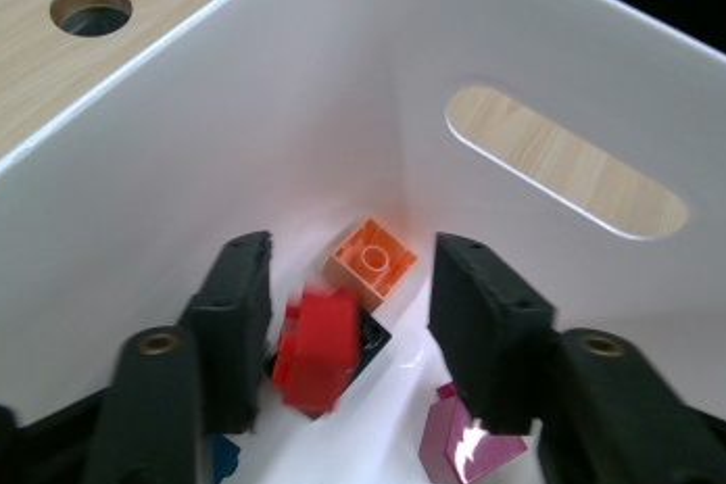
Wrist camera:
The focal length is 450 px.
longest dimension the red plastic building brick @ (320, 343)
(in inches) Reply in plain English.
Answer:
At full length, the red plastic building brick @ (320, 343) measures close to 1.9 inches.
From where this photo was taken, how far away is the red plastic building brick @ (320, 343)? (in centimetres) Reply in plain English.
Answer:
The distance between the lens and the red plastic building brick @ (320, 343) is 16.2 centimetres.
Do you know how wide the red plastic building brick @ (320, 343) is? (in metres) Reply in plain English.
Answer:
The estimated width of the red plastic building brick @ (320, 343) is 0.028 metres.
